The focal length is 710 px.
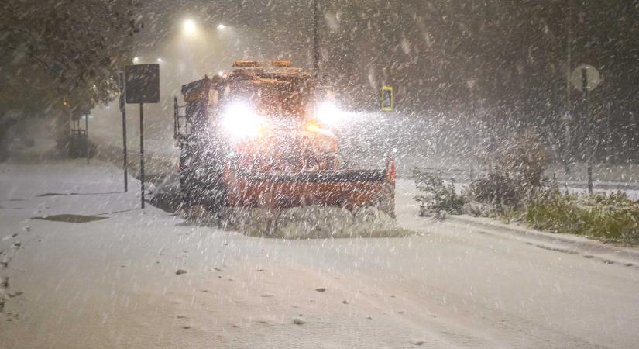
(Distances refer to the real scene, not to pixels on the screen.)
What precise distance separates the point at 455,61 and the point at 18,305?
35013 millimetres

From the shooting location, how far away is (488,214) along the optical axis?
12.8 meters

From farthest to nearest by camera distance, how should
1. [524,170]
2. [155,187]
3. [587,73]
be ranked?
[155,187] > [587,73] > [524,170]

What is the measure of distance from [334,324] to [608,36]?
29744 mm

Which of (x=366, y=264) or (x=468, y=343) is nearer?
(x=468, y=343)

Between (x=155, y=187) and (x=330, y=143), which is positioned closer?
(x=330, y=143)

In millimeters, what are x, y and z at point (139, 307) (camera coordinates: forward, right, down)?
(6539, -1644, 1215)

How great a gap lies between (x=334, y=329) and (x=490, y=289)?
7.45ft

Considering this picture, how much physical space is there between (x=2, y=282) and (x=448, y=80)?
1357 inches

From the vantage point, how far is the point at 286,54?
4897cm

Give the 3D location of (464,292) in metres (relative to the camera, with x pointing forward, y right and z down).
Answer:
(7.24, 1.47, 1.20)

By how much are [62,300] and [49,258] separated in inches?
97.0

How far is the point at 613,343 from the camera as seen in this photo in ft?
18.2

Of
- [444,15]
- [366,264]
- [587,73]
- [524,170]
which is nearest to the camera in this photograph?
[366,264]

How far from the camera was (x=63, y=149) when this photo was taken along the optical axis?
4522 centimetres

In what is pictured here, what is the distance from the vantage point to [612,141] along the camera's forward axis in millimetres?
33719

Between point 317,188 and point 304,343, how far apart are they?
21.7 ft

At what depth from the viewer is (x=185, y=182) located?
16344mm

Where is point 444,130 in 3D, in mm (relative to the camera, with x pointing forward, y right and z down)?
(42938, 7537, -2629)

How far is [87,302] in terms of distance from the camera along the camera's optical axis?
6762mm

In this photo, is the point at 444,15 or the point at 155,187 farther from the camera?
the point at 444,15

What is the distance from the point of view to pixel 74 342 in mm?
5496

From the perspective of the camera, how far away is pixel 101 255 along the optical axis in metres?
9.34
